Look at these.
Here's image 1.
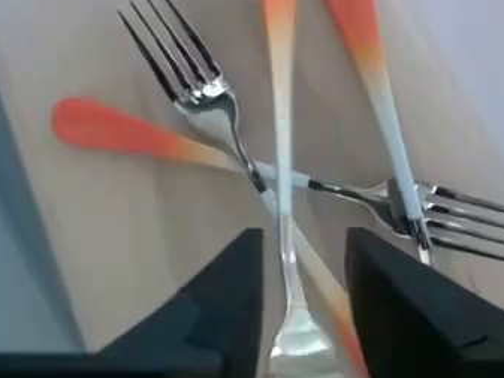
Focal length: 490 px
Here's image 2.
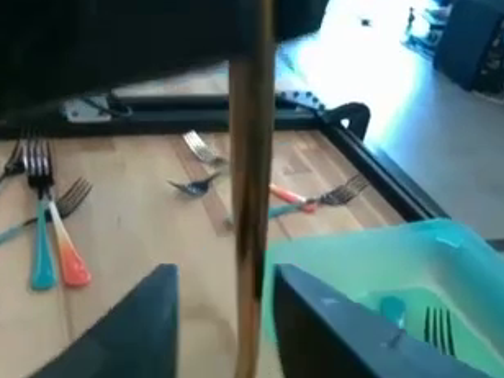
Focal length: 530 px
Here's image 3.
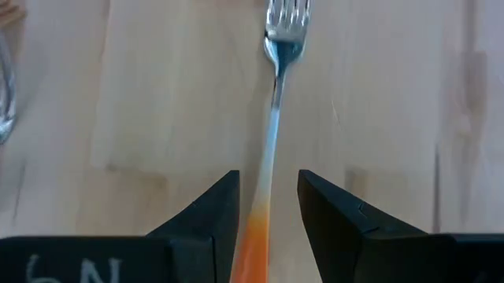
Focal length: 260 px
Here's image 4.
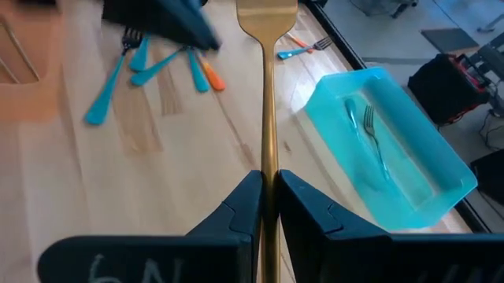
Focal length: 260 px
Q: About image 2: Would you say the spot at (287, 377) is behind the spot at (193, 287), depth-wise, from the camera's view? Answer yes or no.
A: No
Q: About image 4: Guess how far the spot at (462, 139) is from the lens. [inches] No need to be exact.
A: 89 in
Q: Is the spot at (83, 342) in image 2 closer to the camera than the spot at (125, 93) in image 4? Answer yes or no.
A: Yes
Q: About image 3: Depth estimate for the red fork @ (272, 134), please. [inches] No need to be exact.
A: 5 in
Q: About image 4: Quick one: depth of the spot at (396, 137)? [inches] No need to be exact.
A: 19 in
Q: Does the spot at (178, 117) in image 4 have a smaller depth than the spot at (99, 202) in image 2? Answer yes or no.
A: Yes
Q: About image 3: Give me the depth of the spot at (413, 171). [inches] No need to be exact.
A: 5 in
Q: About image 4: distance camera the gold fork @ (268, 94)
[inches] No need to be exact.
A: 4 in
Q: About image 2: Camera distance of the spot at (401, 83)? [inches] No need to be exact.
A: 139 in
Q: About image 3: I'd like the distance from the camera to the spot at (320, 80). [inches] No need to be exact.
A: 5 in
